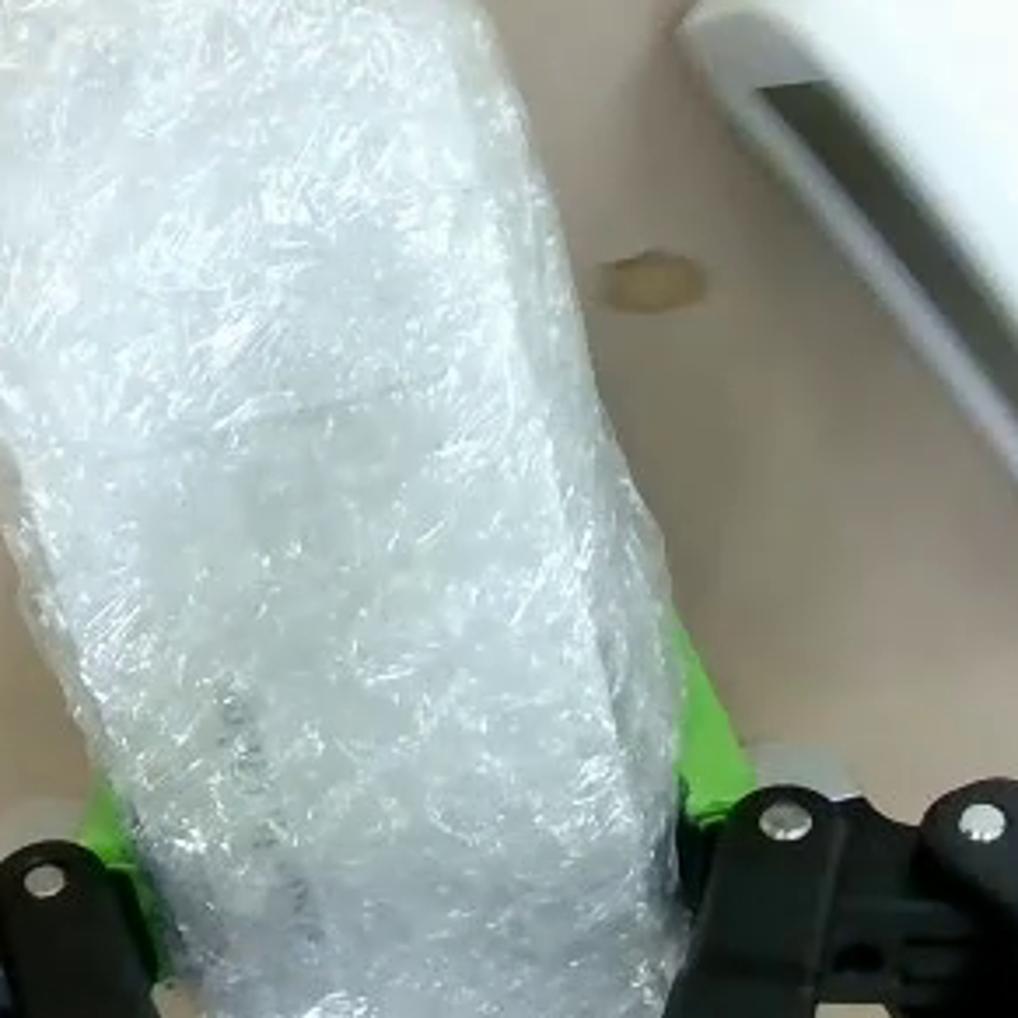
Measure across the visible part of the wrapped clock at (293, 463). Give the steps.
Real size ≈ 5.1 cm
Endpoints: (15, 556), (589, 365)
Size in the image = √((589 − 15)² + (556 − 365)²) = 605 px
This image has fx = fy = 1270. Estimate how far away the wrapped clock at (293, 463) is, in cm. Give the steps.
Distance = focal length × real size / size in the image = 1270 × 5.1 / 605 = 10.7 cm
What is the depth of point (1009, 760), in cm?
20.5
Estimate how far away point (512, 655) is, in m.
0.101
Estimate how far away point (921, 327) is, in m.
0.175
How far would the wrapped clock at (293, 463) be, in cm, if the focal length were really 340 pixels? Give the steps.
Distance = focal length × real size / size in the image = 340 × 5.1 / 605 = 2.9 cm
